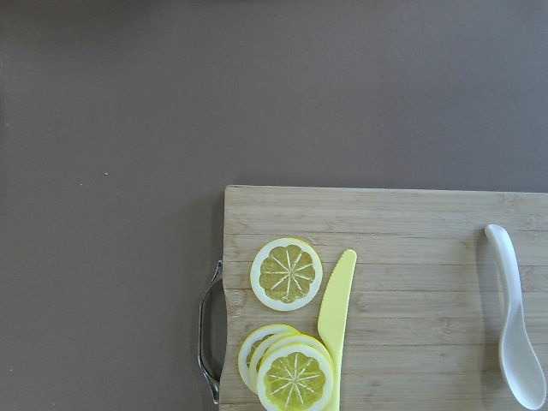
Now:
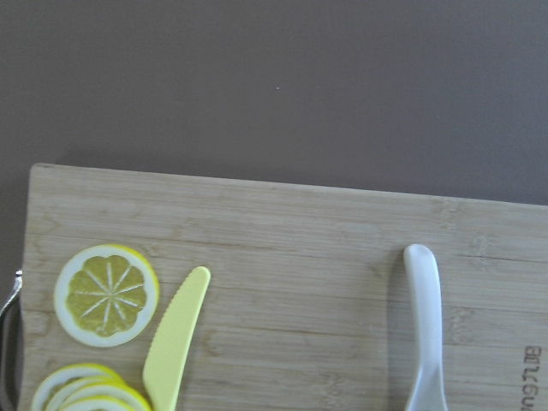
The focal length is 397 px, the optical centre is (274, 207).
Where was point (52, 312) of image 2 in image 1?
[247, 288]
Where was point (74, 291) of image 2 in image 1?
[264, 272]
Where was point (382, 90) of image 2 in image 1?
[452, 123]
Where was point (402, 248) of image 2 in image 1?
[482, 228]
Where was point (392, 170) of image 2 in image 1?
[464, 177]
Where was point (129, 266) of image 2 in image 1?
[301, 252]
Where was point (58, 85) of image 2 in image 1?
[231, 130]
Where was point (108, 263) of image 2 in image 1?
[286, 250]
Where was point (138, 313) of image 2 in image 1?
[310, 285]
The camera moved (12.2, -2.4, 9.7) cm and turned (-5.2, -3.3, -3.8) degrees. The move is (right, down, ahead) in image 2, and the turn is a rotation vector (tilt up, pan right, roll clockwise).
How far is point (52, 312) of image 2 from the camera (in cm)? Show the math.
Same point in image 1: (247, 288)
Lens distortion: small
With the camera's turn undone = (247, 288) rotated by (5.2, 3.3, 3.8) degrees = (266, 250)
Disparity in x = 266 - 52 = 214 px
Pixels from centre = 266 - 274 = -8 px
Depth = (focal length · move right - pixels from centre · move ahead) / disparity = (397 · 12.2 - (-8) · 9.7) / 214 = (4843.4 - (-77.6)) / 214 = 4921 / 214 = 23.0 cm
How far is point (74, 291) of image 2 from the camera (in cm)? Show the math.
Same point in image 1: (264, 272)
Lens distortion: small
With the camera's turn undone = (264, 272) rotated by (5.2, 3.3, 3.8) degrees = (284, 235)
Disparity in x = 284 - 74 = 210 px
Pixels from centre = 284 - 274 = 10 px
Depth = (focal length · move right - pixels from centre · move ahead) / disparity = (397 · 12.2 - 10 · 9.7) / 210 = (4843.4 - 97) / 210 = 4746.4 / 210 = 22.6 cm
